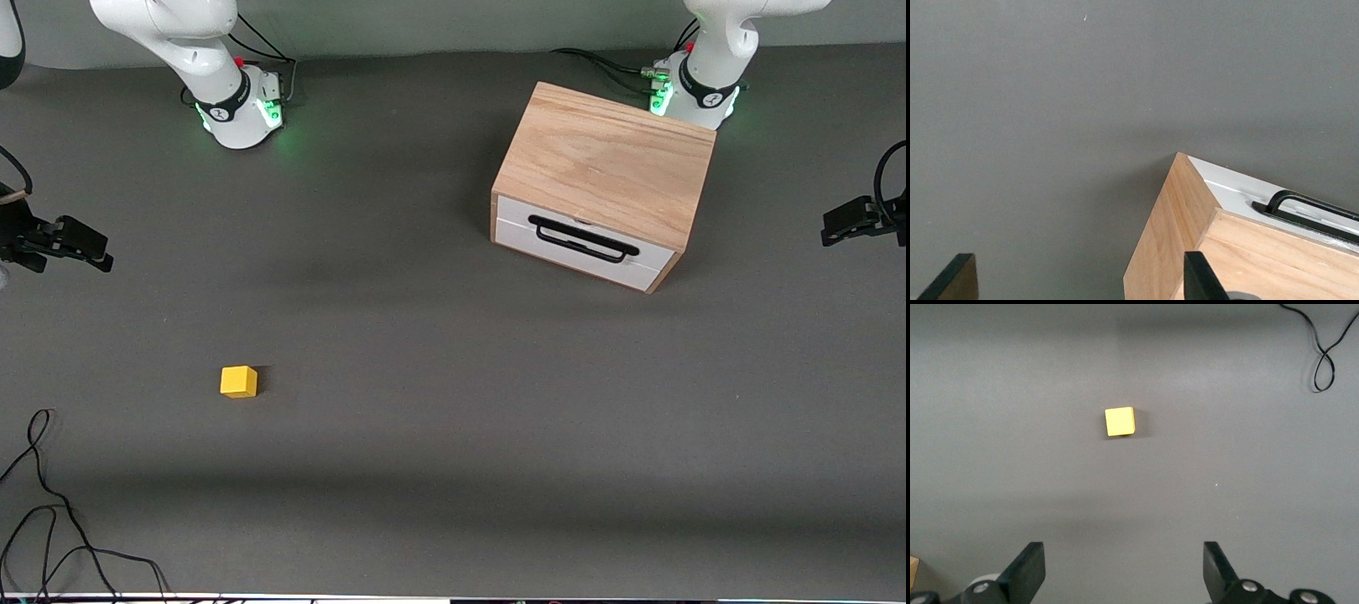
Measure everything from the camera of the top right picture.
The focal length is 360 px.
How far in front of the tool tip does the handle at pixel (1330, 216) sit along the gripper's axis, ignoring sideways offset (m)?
0.303m
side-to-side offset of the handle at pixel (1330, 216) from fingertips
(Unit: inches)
right: 12.3in
